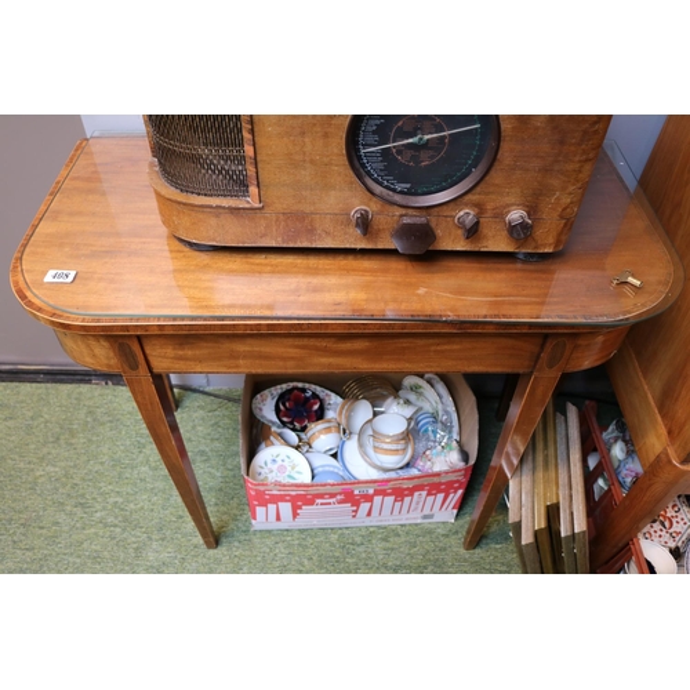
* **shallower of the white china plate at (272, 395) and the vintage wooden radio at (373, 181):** the vintage wooden radio
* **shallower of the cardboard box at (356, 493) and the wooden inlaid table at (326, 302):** the wooden inlaid table
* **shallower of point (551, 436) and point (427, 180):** point (427, 180)
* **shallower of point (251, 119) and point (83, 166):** point (251, 119)
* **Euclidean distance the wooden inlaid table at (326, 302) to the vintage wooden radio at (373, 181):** 0.6 feet
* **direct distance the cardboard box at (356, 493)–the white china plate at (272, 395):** 0.9 feet
